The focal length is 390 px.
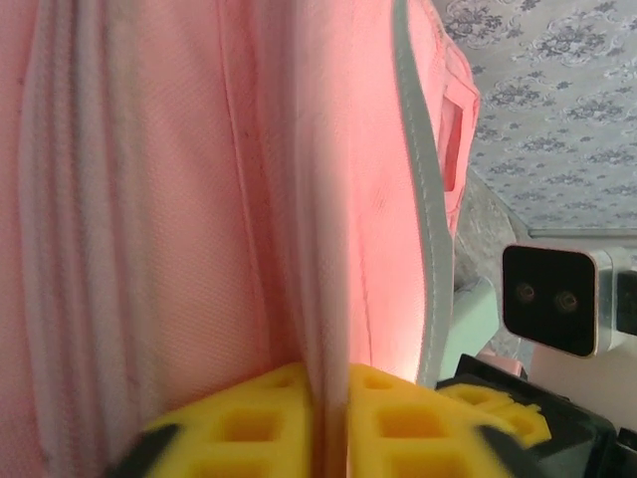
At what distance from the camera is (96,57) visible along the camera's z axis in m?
0.070

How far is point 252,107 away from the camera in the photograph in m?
0.082

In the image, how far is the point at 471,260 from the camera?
0.577m

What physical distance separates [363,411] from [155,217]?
0.052 m

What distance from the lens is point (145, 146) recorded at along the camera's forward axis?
0.074 metres

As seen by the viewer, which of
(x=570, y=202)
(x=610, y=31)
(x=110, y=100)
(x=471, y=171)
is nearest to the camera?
(x=110, y=100)

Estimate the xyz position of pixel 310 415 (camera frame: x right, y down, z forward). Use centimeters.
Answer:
(-0.2, 3.2, 7.2)

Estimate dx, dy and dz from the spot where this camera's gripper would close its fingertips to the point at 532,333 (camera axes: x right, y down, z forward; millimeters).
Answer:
(88, 5, 72)

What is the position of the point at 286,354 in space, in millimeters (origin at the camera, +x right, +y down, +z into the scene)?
(-8, 25, 85)

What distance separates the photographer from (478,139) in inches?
20.67

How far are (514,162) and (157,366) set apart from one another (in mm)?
596

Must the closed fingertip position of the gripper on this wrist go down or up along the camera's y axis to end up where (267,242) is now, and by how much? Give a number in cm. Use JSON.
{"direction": "up", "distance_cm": 3.4}

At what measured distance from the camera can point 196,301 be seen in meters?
0.078

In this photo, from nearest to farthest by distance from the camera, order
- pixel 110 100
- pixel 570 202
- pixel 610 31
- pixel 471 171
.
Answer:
pixel 110 100 < pixel 610 31 < pixel 471 171 < pixel 570 202

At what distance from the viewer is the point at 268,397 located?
7.3cm

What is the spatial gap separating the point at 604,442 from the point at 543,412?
0.069ft

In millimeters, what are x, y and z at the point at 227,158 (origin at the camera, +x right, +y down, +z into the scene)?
(-20, -17, 81)

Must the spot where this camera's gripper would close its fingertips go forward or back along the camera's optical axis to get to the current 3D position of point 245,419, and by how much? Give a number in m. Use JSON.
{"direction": "back", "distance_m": 0.023}

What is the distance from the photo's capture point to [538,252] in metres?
0.161

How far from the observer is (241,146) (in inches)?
3.22

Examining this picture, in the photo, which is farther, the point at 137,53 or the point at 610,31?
the point at 610,31

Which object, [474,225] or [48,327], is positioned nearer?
[48,327]

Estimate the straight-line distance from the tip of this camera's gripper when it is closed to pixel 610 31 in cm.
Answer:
38.8

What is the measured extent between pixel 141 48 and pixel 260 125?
2.6 centimetres

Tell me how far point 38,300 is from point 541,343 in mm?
174

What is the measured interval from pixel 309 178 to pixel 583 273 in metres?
0.125

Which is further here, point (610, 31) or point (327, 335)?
point (610, 31)
